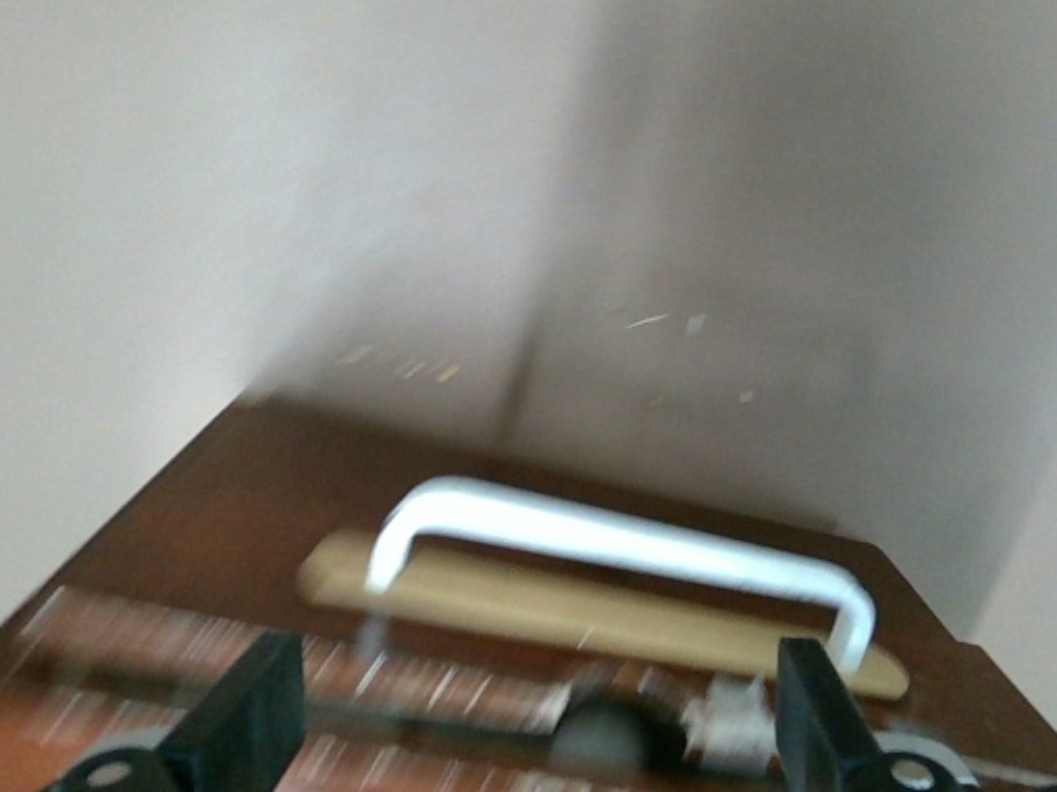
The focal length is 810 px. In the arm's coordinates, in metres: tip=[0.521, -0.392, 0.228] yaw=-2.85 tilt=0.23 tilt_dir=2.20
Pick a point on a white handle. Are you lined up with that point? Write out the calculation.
White handle: pixel (446, 508)
Where the gripper would land: (532, 330)
Error right in the image ≈ -0.031 m
Error up in the image ≈ -0.022 m
Image right, in the arm's axes = (cos(yaw), sin(yaw)) = (cos(-2.85), sin(-2.85)) = (-0.958, -0.287)
Image up, in the arm's axes = (-sin(yaw), cos(yaw)) = (0.287, -0.958)
Move = error right × image right + error up × image up = -0.031 × (-0.958, -0.287) + (-0.022) × (0.287, -0.958) = (0.023, 0.030) m
Target = tip + move = (0.521, -0.392) + (0.023, 0.030) = (0.544, -0.362) m
Length of the move = √(0.023² + 0.030²) = 0.038 m
Lined up (within 0.02 m)? 0.038 ≥ 0.02, so no
